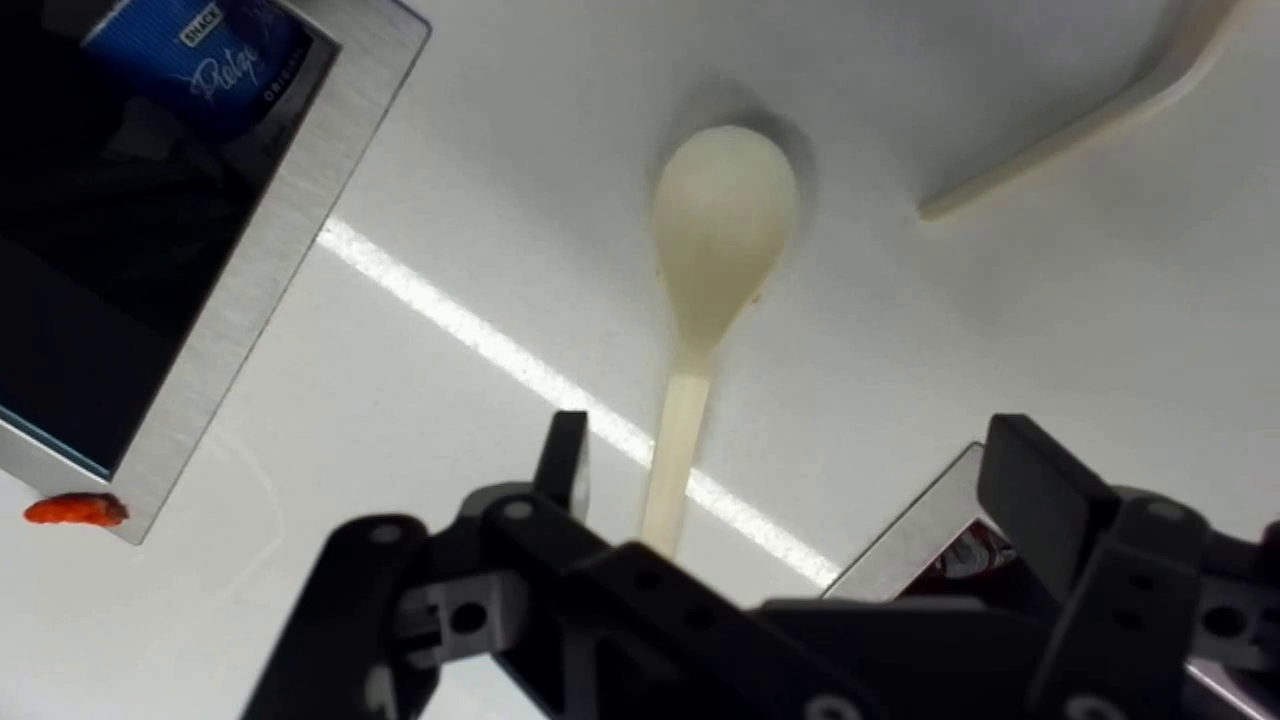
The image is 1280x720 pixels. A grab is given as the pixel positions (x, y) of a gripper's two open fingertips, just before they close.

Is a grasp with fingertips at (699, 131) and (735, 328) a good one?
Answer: No

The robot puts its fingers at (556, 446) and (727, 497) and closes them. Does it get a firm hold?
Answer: No

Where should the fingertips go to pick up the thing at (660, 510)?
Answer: [[622, 205], [813, 262]]

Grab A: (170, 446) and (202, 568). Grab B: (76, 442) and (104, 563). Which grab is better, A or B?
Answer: B

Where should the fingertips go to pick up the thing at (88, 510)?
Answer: [[76, 456], [85, 543]]

